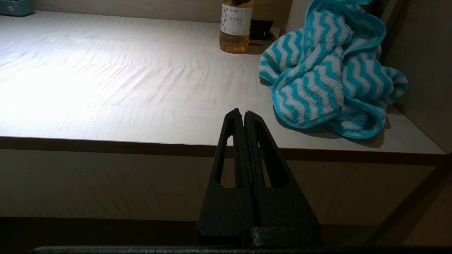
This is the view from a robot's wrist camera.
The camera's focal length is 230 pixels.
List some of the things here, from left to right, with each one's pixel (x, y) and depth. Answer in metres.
amber liquid bottle: [236, 14]; 0.454 m
blue striped towel: [328, 72]; 0.284 m

